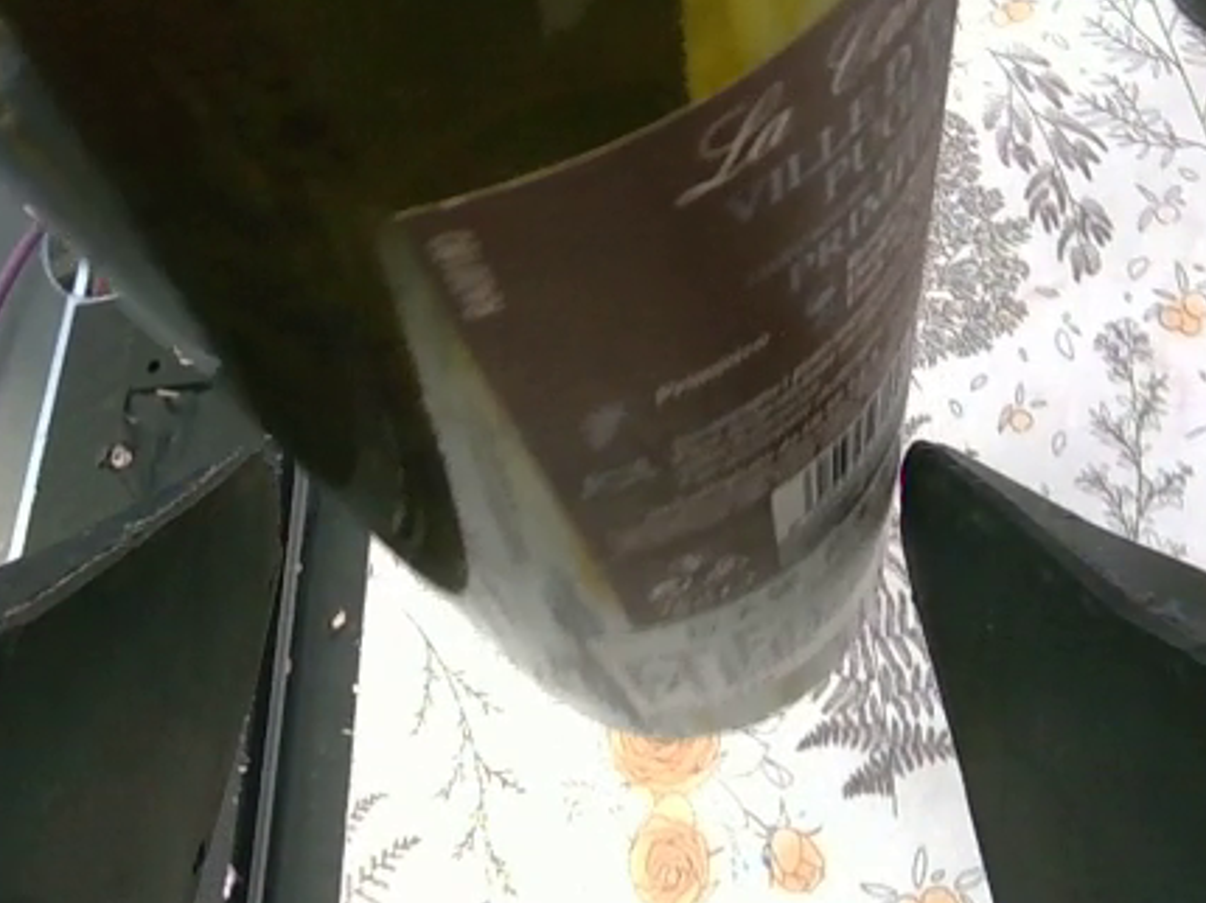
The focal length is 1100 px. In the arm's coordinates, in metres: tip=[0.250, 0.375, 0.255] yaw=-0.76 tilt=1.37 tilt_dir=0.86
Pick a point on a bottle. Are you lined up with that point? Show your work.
Bottle: pixel (458, 12)
Spot straight below the gripper: (784, 732)
Gap right in the image ≈ 0.022 m (as if seen from straight overhead; perspective puts the point's pixel left of the landing spot)
Gap up in the image ≈ -0.014 m (as if seen from straight overhead; perspective puts the point's pixel above the landing spot)
Image right, in the arm's axes = (cos(yaw), sin(yaw)) = (cos(-0.76), sin(-0.76)) = (0.725, -0.689)
Image up, in the arm's axes = (-sin(yaw), cos(yaw)) = (0.689, 0.725)
Move = gap right × image right + gap up × image up = 0.022 × (0.725, -0.689) + (-0.014) × (0.689, 0.725) = (0.006, -0.025) m
Target = tip + move = (0.250, 0.375) + (0.006, -0.025) = (0.256, 0.350) m
Distance to move = √(0.006² + (-0.025)²) = 0.026 m
Lined up (within 0.02 m)? 0.026 ≥ 0.02, so no
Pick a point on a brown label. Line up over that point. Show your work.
Brown label: pixel (682, 307)
Spot straight below the gripper: (784, 732)
Gap right in the image ≈ 0.027 m (as if seen from straight overhead; perspective puts the point's pixel left of the landing spot)
Gap up in the image ≈ -0.017 m (as if seen from straight overhead; perspective puts the point's pixel above the landing spot)
Image right, in the arm's axes = (cos(yaw), sin(yaw)) = (cos(-0.76), sin(-0.76)) = (0.725, -0.689)
Image up, in the arm's axes = (-sin(yaw), cos(yaw)) = (0.689, 0.725)
Move = gap right × image right + gap up × image up = 0.027 × (0.725, -0.689) + (-0.017) × (0.689, 0.725) = (0.008, -0.031) m
Target = tip + move = (0.250, 0.375) + (0.008, -0.031) = (0.258, 0.344) m
Distance to move = √(0.008² + (-0.031)²) = 0.032 m
Lined up to begin with (within 0.02 m)? 0.032 ≥ 0.02, so no
